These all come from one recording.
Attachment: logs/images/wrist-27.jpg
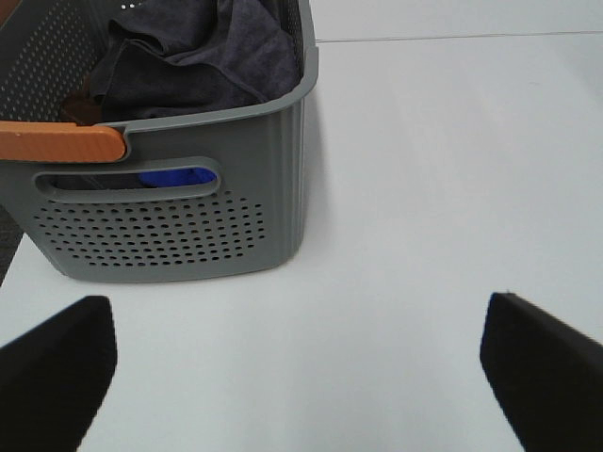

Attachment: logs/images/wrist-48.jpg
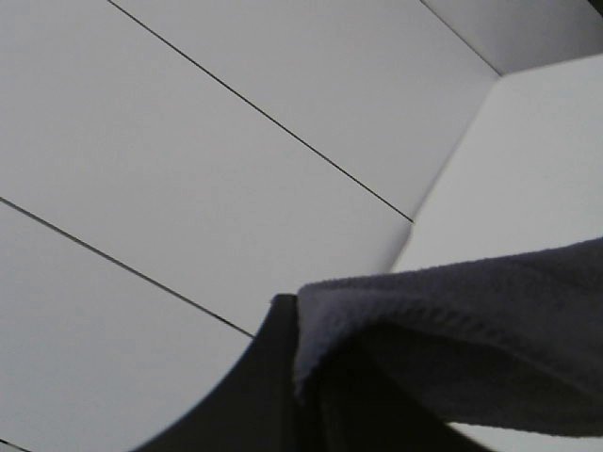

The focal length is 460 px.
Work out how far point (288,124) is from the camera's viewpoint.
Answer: Approximately 94.3 cm.
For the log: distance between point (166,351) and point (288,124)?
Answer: Approximately 51.4 cm.
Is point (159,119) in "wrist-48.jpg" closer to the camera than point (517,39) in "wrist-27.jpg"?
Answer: No.
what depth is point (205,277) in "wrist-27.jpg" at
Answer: Approximately 41.5 cm.
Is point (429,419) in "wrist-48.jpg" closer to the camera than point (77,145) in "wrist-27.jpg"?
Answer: Yes.
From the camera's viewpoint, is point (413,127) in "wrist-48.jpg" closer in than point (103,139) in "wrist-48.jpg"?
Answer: No.
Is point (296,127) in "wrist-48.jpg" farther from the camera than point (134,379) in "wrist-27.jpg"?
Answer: Yes.
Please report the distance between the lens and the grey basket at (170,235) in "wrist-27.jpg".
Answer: Approximately 36.2 cm.
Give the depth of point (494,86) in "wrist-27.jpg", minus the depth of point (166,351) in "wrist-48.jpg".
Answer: -30.7 cm.
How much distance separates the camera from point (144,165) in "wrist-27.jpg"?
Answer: Approximately 29.6 cm.
